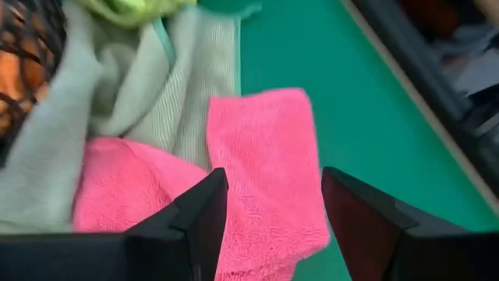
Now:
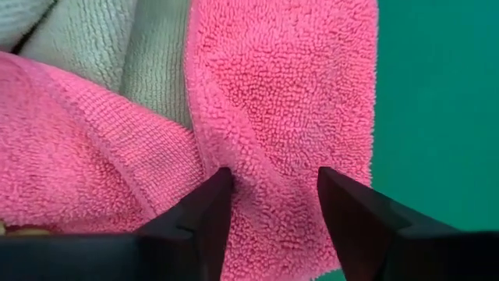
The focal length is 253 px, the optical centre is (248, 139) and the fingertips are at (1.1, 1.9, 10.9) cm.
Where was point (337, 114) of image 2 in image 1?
[295, 159]
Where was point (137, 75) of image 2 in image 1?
[182, 144]
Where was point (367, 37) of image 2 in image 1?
[306, 117]
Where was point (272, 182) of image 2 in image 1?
[261, 201]
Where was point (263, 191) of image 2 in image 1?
[256, 206]
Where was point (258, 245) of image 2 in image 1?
[254, 239]
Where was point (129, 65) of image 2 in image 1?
[178, 139]
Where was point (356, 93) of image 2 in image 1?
[305, 147]
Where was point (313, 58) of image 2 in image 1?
[275, 130]
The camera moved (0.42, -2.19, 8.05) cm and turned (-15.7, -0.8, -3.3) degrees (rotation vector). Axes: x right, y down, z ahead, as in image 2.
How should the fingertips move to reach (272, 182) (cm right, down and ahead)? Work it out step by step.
In image 1: (261, 201)
Lens distortion: small
With the camera's turn undone = (261, 201) rotated by (15.7, 0.8, 3.3) degrees = (263, 131)
Disparity in y = 131 - 182 = -51 px
Pixels from centre = 131 - 139 = -8 px
Depth = (focal length * move down - pixels from centre * move ahead) / disparity = (253 * (-2.19) - (-8) * 8.05) / (-51) = (-554.07 - (-64.4)) / (-51) = -489.67 / (-51) = 9.6 cm
Right of the camera = (x - centre x) * depth / focal length = (272 - 248) * 9.6 / 253 = 0.9 cm
Down from the camera = (y - centre y) * depth / focal length = (182 - 139) * 9.6 / 253 = 1.6 cm
Offset = (right, down, depth) - fingertips = (0.9, 1.6, 9.6) - (1.1, 1.9, 10.9) = (-0.2, -0.3, -1.3) cm
Is that point where the fingertips would close? yes
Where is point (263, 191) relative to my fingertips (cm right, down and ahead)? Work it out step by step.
In image 1: (256, 206)
Lens distortion: small
With the camera's turn undone = (256, 206) rotated by (15.7, 0.8, 3.3) degrees = (257, 136)
Disparity in y = 136 - 191 = -55 px
Pixels from centre = 136 - 139 = -3 px
Depth = (focal length * move down - pixels from centre * move ahead) / disparity = (253 * (-2.19) - (-3) * 8.05) / (-55) = (-554.07 - (-24.15)) / (-55) = -529.92 / (-55) = 9.6 cm
Right of the camera = (x - centre x) * depth / focal length = (263 - 248) * 9.6 / 253 = 0.6 cm
Down from the camera = (y - centre y) * depth / focal length = (191 - 139) * 9.6 / 253 = 2.0 cm
Offset = (right, down, depth) - fingertips = (0.6, 2.0, 9.6) - (1.1, 1.9, 10.9) = (-0.5, 0.1, -1.3) cm
Is that point where the fingertips would close? yes
